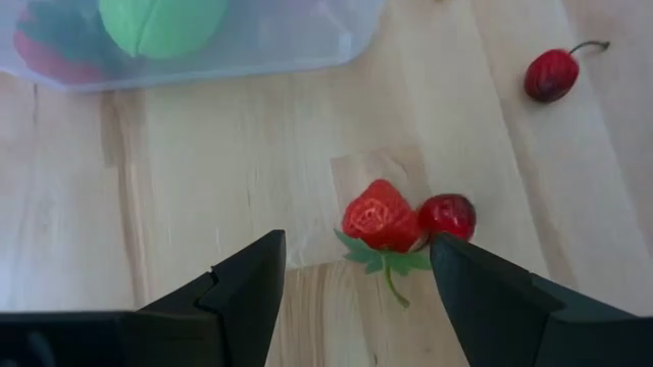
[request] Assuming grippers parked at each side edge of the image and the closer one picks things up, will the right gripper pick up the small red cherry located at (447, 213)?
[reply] yes
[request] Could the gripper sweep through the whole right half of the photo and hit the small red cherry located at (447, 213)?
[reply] yes
